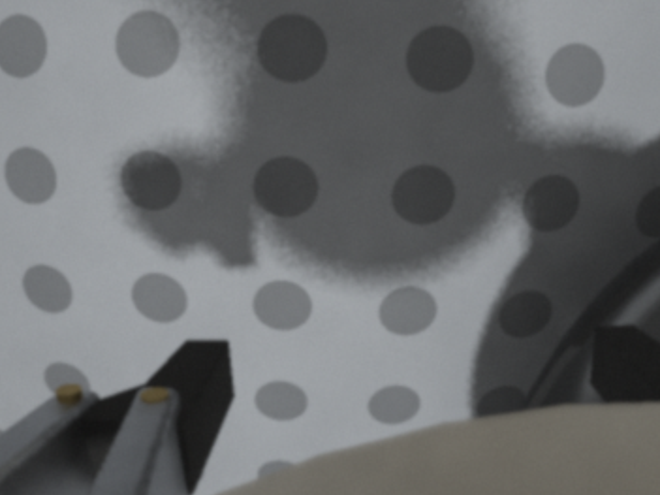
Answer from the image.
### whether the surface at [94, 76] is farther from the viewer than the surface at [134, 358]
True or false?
false

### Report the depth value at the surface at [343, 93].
15.0 centimeters

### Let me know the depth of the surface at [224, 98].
15.0 centimeters

